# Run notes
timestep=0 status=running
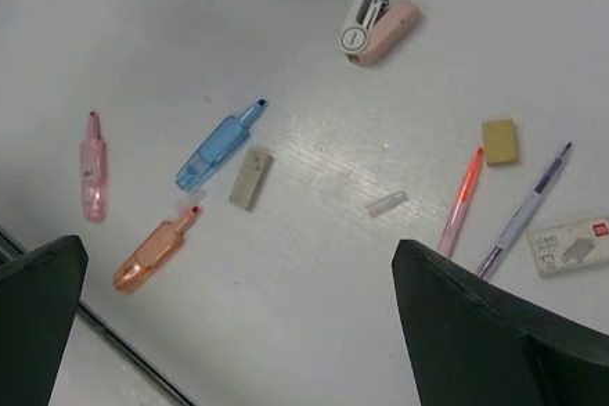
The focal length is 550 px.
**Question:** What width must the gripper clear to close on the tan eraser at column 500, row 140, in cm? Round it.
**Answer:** 2

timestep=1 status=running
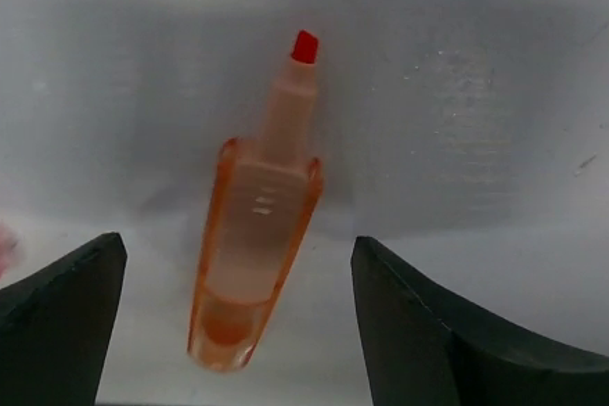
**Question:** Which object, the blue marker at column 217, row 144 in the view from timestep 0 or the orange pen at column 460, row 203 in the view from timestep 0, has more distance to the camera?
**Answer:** blue marker

